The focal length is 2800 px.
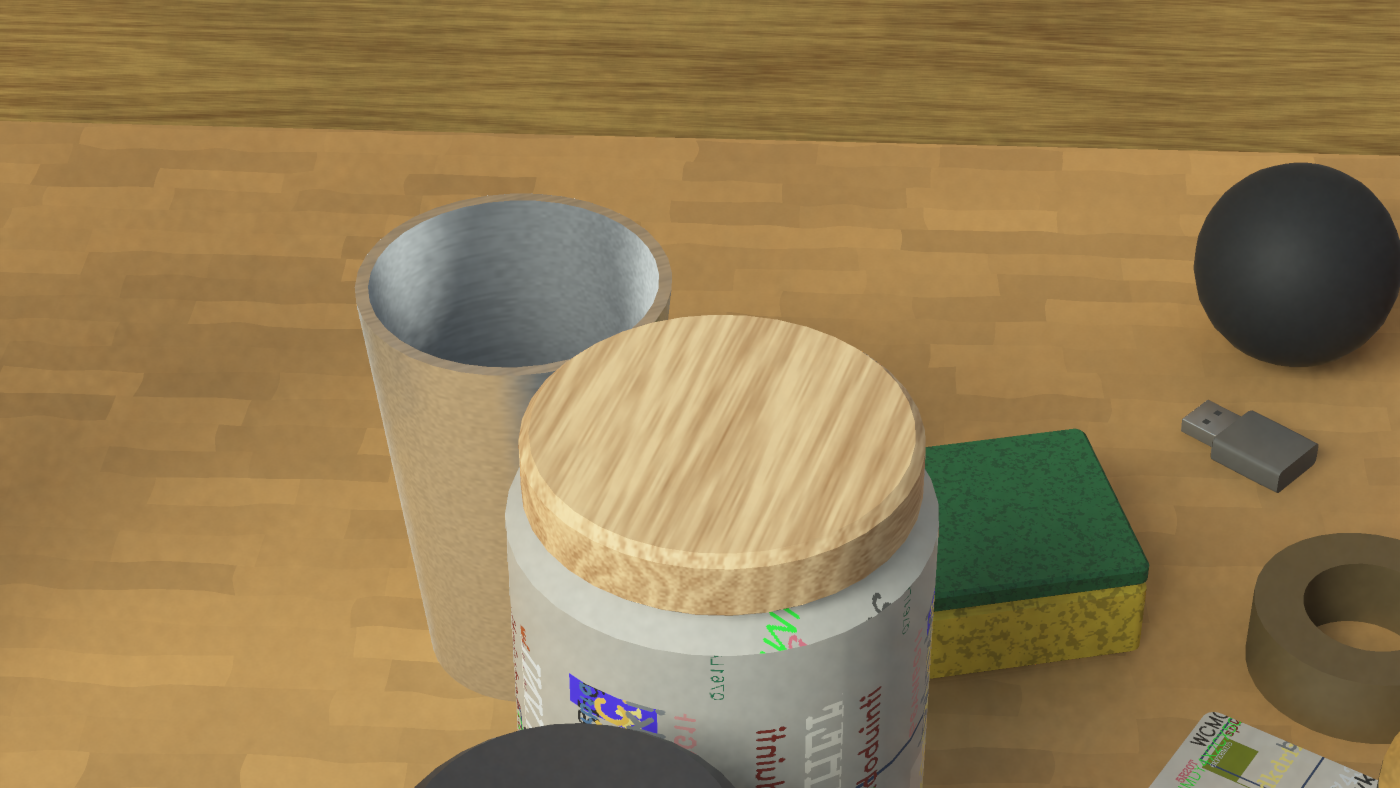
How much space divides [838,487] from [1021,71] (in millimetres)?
600

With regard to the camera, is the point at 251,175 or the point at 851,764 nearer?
the point at 851,764

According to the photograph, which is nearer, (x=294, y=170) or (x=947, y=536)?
(x=947, y=536)

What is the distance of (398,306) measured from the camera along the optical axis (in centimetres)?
65.5

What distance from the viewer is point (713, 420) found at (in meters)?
0.534

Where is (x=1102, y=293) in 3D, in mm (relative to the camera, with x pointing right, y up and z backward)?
(117, 29, -816)

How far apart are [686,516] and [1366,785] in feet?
0.739

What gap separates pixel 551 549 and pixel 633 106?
1.990 feet

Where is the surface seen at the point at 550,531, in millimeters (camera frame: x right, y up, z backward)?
(-28, -26, -519)

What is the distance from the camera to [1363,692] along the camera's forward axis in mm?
658

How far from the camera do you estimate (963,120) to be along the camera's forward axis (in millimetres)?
1107

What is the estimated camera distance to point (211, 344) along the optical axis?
31.38 inches

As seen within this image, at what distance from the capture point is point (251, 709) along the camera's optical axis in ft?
2.225

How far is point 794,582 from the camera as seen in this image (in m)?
0.507

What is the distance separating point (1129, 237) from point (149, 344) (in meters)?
0.291

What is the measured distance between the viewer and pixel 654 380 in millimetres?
544

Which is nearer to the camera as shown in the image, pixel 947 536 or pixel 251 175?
pixel 947 536
